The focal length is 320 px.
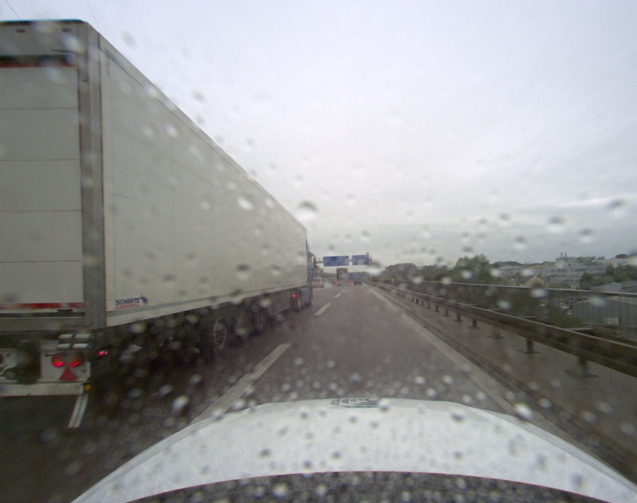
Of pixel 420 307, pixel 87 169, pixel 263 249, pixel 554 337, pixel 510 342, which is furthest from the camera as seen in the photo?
pixel 420 307

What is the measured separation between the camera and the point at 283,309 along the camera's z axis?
12.6 meters

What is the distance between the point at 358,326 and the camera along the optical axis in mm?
9086

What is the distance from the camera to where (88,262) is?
3.09 metres

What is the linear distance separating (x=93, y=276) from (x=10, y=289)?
61 cm

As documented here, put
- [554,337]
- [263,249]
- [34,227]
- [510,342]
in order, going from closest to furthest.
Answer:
[34,227] → [554,337] → [510,342] → [263,249]

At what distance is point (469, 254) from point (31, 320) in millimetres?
69287

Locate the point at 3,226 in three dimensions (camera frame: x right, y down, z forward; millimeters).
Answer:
(-2183, -161, 2529)

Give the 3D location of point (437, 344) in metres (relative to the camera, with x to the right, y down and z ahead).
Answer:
(2.54, 1.94, 6.42)

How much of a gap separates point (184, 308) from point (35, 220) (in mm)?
2317

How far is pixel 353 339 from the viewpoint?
730 cm

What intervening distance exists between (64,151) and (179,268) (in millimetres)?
2012

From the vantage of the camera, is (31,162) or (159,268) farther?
(159,268)

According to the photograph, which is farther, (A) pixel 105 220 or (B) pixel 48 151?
(A) pixel 105 220

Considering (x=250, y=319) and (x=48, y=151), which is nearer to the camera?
(x=48, y=151)

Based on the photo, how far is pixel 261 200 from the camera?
8926mm

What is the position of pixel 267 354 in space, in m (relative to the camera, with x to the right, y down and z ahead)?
(-0.93, 1.93, 6.04)

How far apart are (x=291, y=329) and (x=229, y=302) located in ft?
9.55

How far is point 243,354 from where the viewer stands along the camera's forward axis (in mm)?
6147

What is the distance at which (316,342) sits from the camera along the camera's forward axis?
6.93 metres

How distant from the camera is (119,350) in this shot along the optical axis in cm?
311

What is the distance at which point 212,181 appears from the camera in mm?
5968

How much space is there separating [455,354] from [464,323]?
300cm
